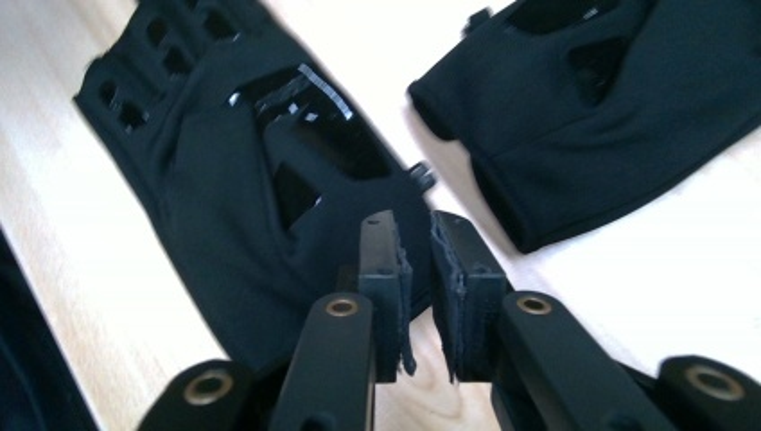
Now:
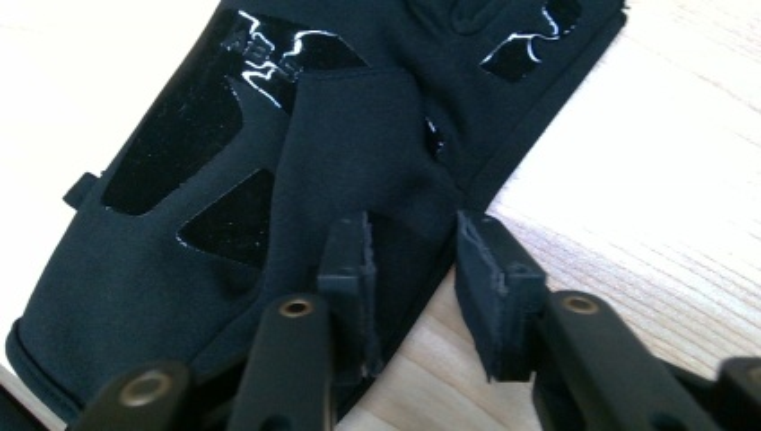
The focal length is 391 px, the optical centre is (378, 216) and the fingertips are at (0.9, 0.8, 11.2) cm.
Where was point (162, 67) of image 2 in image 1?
out of view
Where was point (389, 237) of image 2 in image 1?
[730, 111]
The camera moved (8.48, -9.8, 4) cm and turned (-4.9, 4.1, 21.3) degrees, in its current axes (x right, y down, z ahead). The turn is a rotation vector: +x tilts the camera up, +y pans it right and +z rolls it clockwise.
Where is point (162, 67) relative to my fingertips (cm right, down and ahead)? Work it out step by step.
Match in image 1: out of view, so can't triangulate
Estimated depth ≈ 12.4 cm
Right of the camera = (x - centre x) * depth / focal length = (162 - 378) * 12.4 / 391 = -6.9 cm
Down from the camera = (y - centre y) * depth / focal length = (67 - 216) * 12.4 / 391 = -4.7 cm
Offset = (right, down, depth) - fingertips = (-6.9, -4.7, 12.4) - (0.9, 0.8, 11.2) = (-7.8, -5.5, 1.2) cm
Would the fingertips close on that exact spot? no
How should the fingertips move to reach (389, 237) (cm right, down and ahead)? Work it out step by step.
Match in image 1: (730, 111)
Lens distortion: small
Without the rotation = (730, 111) rotated by (4.9, -4.1, -21.3) degrees = (630, -33)
Parallax in y = -33 - 237 = -270 px
Pixels from centre = -33 - 216 = -249 px
Depth = (focal length * move down - pixels from centre * move ahead) / parallax = (391 * (-9.8) - (-249) * 4) / (-270) = (-3831.8 - (-996)) / (-270) = -2835.8 / (-270) = 10.5 cm
Right of the camera = (x - centre x) * depth / focal length = (389 - 378) * 10.5 / 391 = 0.3 cm
Down from the camera = (y - centre y) * depth / focal length = (237 - 216) * 10.5 / 391 = 0.6 cm
Offset = (right, down, depth) - fingertips = (0.3, 0.6, 10.5) - (0.9, 0.8, 11.2) = (-0.6, -0.2, -0.7) cm
Would the fingertips close on that exact spot? yes
